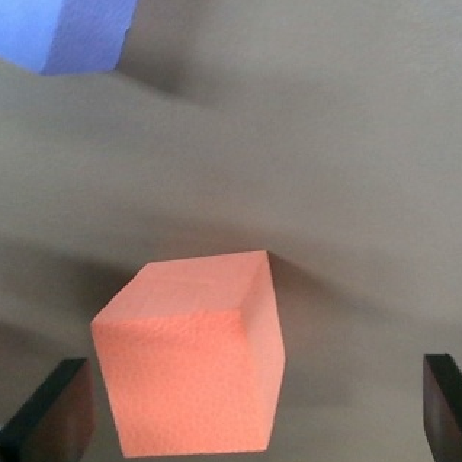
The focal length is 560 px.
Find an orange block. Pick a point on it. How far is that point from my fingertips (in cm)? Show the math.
Where the fingertips would meet: at (260, 363), depth ~ 16.4 cm
Orange block: at (188, 342), depth ~ 20.4 cm
Ahead = object depth - fingertip depth = 20.4 - 16.4 = 4.0 cm
Right of the fingertips ~ -2.9 cm
Down from the fingertips ~ 0.7 cm
Straight-line distance = sqrt(ahead**2 + right**2 + down**2) = sqrt(4.0**2 + (-2.9)**2 + 0.7**2) = 5.0 cm
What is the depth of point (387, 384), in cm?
26.5
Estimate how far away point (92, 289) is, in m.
0.274
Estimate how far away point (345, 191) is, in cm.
24.9
